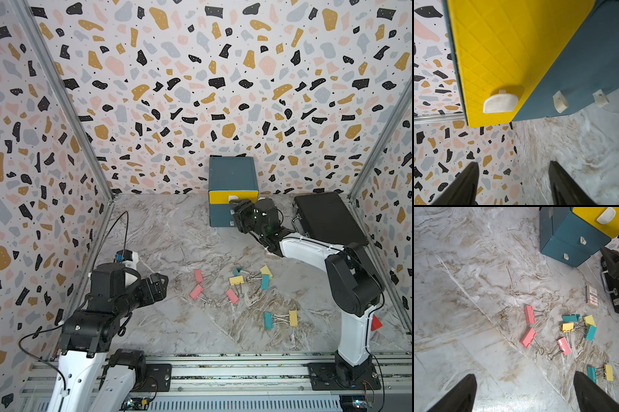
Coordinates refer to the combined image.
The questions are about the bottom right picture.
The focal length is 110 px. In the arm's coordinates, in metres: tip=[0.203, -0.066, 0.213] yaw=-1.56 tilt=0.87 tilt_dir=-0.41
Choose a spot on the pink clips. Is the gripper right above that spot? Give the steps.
Pink clips: pixel (529, 316)
Spot straight below the gripper: (486, 361)
Error right in the image ≈ 0.105 m
Error up in the image ≈ 0.111 m
Image right, in the arm's axes = (cos(yaw), sin(yaw)) = (cos(-1.56), sin(-1.56)) = (0.011, -1.000)
Image up, in the arm's axes = (-sin(yaw), cos(yaw)) = (1.000, 0.011)
Move = error right * image right + error up * image up = 0.105 * (0.011, -1.000) + 0.111 * (1.000, 0.011) = (0.112, -0.104) m
New position = tip + move = (0.203, -0.066) + (0.112, -0.104) = (0.315, -0.170) m
Length of the move = sqrt(0.112^2 + (-0.104)^2) = 0.153 m
Lined up (within 0.02 m)? 0.153 >= 0.02, so no
